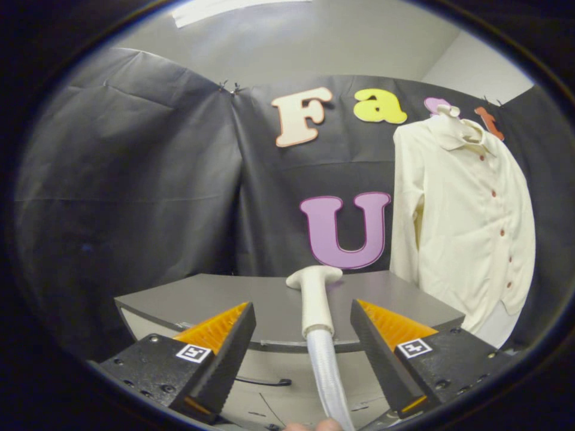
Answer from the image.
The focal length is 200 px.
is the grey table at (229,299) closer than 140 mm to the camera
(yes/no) No
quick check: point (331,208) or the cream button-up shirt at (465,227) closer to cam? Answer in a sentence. The nearer to the camera, of point (331,208) and the cream button-up shirt at (465,227), is the cream button-up shirt at (465,227).
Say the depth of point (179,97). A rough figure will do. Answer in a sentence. The depth of point (179,97) is 509 mm.
